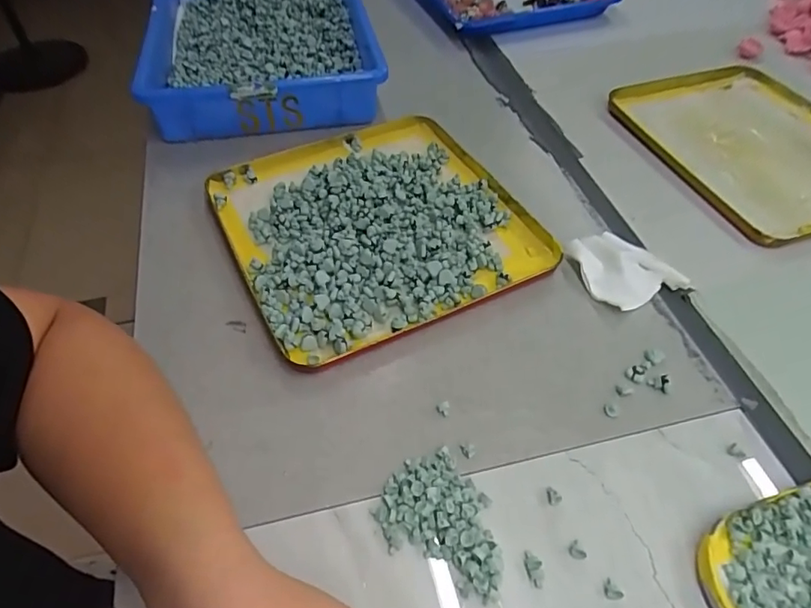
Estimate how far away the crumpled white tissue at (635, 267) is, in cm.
42.5
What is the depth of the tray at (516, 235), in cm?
46.8
